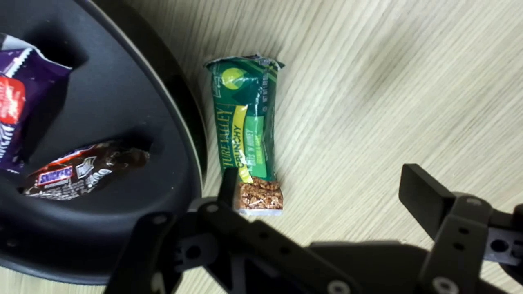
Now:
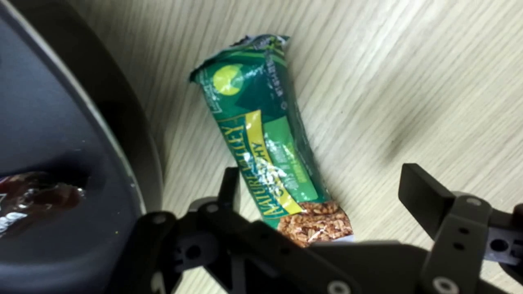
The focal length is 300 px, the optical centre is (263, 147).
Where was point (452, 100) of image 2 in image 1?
[405, 96]
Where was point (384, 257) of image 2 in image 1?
on the gripper
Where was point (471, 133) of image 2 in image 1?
[423, 122]
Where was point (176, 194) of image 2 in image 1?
hidden
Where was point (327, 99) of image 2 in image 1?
[308, 95]
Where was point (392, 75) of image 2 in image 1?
[357, 77]
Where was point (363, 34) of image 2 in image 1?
[332, 47]
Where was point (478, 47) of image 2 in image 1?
[422, 56]
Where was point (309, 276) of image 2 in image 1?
on the gripper
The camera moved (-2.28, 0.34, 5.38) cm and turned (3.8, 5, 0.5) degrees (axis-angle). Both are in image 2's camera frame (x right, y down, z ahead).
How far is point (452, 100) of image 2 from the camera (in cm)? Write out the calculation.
In image 1: (405, 96)
Lens distortion: small
Without the rotation = (405, 96) rotated by (-3.8, -5, -0.5) degrees = (373, 117)
Disparity in x = 373 - 452 = -79 px
Pixels from centre = 373 - 263 = 110 px
Depth = (focal length * move right - pixels from centre * move ahead) / disparity = (300 * (-2.28) - 110 * 5.38) / (-79) = (-684 - 591.8) / (-79) = -1275.8 / (-79) = 16.1 cm
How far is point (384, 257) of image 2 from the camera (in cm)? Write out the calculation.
In image 1: it moves with the camera, so can't triangulate
Depth by eye: about 9.2 cm
